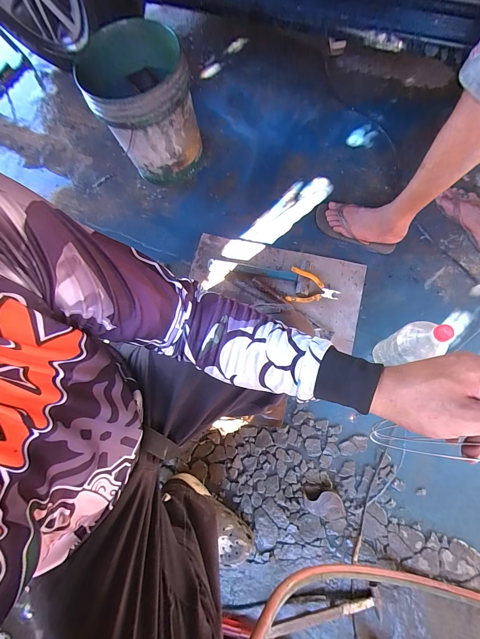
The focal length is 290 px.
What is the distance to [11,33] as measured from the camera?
1229mm

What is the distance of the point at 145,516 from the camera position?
0.43 m

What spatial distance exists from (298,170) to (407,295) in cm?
59.2

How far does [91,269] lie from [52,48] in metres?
1.49

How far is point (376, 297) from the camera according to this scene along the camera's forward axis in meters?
0.88

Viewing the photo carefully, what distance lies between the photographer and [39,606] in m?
0.36

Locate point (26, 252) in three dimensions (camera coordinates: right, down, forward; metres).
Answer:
(-0.150, -0.047, 0.210)

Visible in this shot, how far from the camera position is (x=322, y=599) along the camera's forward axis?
649 millimetres

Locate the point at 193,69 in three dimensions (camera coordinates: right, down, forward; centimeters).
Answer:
(-19.1, -104.4, 125.1)

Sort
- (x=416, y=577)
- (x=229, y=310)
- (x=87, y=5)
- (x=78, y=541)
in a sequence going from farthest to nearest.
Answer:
1. (x=87, y=5)
2. (x=416, y=577)
3. (x=78, y=541)
4. (x=229, y=310)

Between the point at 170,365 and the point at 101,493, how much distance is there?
7.51 inches

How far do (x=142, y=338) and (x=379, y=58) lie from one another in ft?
4.84

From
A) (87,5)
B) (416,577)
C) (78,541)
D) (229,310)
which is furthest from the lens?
(87,5)

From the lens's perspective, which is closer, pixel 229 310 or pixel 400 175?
pixel 229 310

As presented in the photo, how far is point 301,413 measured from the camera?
0.78m

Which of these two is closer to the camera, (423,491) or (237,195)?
(423,491)

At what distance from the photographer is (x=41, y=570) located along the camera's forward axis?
0.37 m

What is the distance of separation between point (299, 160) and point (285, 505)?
1123 mm

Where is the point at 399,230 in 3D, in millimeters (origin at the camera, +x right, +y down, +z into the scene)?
(476, -263, 854)

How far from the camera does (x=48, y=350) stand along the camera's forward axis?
0.24 m

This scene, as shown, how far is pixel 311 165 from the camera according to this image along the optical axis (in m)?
1.07

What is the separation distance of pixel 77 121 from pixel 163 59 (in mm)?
512

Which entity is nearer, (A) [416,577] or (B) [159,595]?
(B) [159,595]
